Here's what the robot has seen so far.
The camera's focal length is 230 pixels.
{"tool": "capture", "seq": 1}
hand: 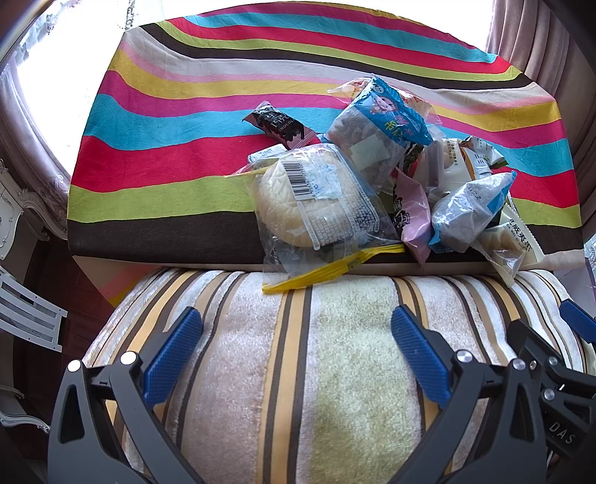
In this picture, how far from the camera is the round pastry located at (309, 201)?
Approximately 13.5 cm.

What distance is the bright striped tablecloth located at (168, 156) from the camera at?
Approximately 22.2 cm.

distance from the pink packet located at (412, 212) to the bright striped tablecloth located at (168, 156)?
Approximately 25.8 cm.

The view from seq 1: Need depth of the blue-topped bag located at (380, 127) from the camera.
Approximately 14.1 cm.

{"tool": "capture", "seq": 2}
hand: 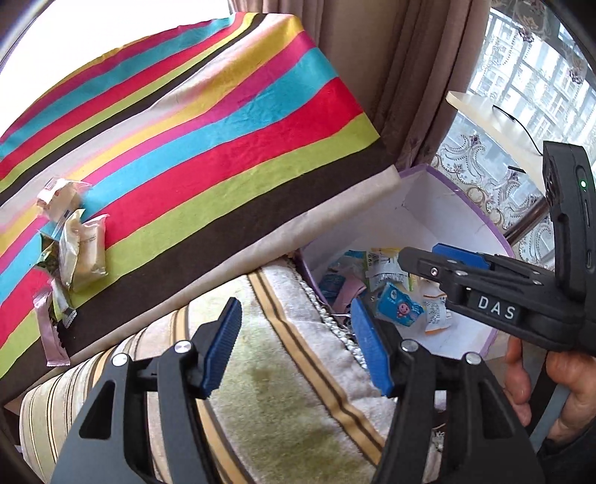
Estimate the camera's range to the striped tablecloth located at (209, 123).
Approximately 29.9 cm.

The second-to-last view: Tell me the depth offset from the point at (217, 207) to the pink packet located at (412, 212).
Approximately -2.6 cm.

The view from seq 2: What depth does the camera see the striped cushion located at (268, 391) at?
Approximately 10.0 cm.

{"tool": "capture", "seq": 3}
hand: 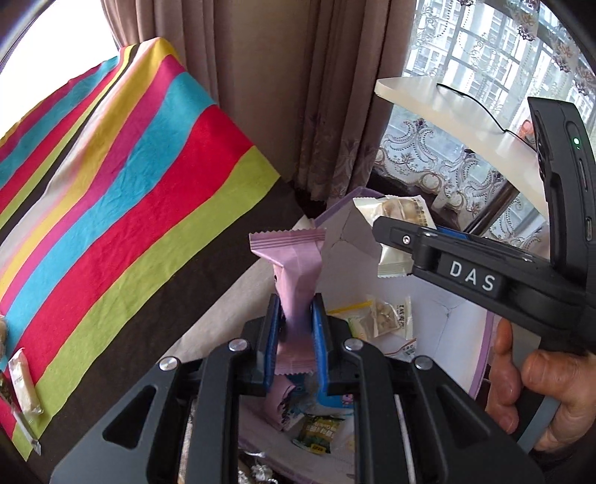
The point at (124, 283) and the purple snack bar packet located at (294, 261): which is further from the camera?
The point at (124, 283).

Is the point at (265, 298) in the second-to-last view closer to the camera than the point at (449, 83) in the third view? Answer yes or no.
Yes.

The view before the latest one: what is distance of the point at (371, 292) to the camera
Approximately 30.1 cm.

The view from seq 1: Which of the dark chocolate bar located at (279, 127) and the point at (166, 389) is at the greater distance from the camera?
The dark chocolate bar located at (279, 127).

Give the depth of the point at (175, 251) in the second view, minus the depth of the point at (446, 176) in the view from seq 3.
-65.1 cm.

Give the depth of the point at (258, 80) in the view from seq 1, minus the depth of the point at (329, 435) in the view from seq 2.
21.1 cm.

